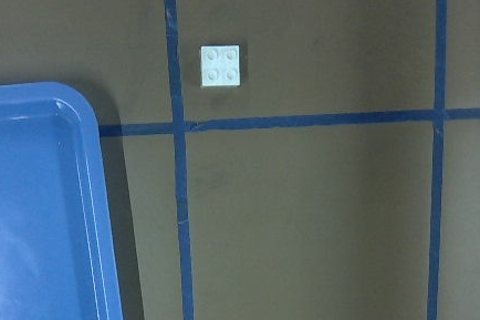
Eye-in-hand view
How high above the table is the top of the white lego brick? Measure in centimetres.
2.2 centimetres
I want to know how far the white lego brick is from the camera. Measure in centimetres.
42.5 centimetres
